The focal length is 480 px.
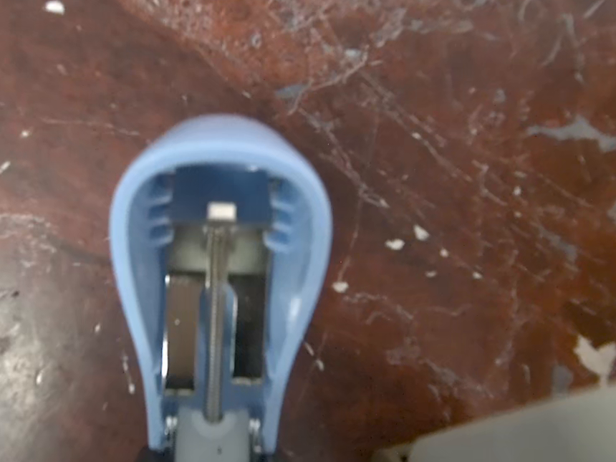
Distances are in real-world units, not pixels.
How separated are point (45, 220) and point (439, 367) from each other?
3.58 inches

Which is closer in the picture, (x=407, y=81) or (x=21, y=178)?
(x=21, y=178)

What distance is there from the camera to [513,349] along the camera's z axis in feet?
0.405

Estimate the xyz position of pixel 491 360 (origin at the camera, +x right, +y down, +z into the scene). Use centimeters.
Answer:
(3.9, 2.7, 12.2)

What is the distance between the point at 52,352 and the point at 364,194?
0.073 meters

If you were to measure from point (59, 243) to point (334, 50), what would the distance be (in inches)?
2.70

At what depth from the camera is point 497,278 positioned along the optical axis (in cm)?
12.0

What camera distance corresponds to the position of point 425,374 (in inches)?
4.66

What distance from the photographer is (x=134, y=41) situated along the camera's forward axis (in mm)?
91

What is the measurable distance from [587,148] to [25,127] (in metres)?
0.122

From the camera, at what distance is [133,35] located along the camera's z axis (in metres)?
0.091

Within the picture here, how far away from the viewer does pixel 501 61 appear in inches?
4.49

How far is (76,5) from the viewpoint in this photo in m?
0.087

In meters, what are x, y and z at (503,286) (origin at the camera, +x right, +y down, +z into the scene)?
(0.041, 0.011, 0.121)

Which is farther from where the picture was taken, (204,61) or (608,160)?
(608,160)

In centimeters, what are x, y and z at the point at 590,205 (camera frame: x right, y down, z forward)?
(6.1, -0.6, 12.4)

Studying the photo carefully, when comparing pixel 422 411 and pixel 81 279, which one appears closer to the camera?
pixel 81 279

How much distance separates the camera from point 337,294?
0.361ft

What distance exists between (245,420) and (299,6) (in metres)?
0.077

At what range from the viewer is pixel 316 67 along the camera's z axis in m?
0.102

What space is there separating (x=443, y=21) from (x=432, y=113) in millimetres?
18
